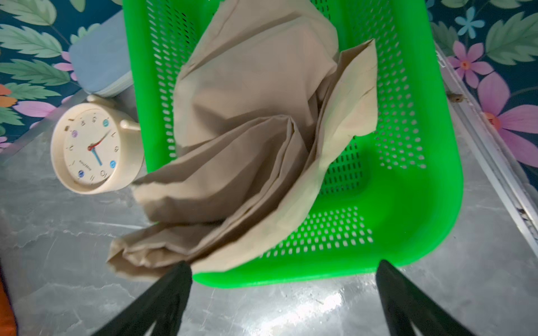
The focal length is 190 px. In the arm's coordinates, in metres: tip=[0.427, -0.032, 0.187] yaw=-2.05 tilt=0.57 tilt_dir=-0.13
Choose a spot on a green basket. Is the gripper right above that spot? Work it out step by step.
Green basket: pixel (384, 212)
Going straight down, the gripper lands at: (305, 209)
Gap right in the image ≈ 0.083 m
Gap up in the image ≈ 0.008 m
Image right, in the arm's axes = (cos(yaw), sin(yaw)) = (cos(-2.05), sin(-2.05)) = (-0.461, -0.887)
Image up, in the arm's axes = (-sin(yaw), cos(yaw)) = (0.887, -0.461)
Move = gap right * image right + gap up * image up = 0.083 * (-0.461, -0.887) + 0.008 * (0.887, -0.461) = (-0.031, -0.077) m
Target = tip + move = (0.427, -0.032) + (-0.031, -0.077) = (0.396, -0.109) m
Distance to move = sqrt((-0.031)^2 + (-0.077)^2) = 0.083 m
Lined up (within 0.02 m)? 0.083 >= 0.02, so no
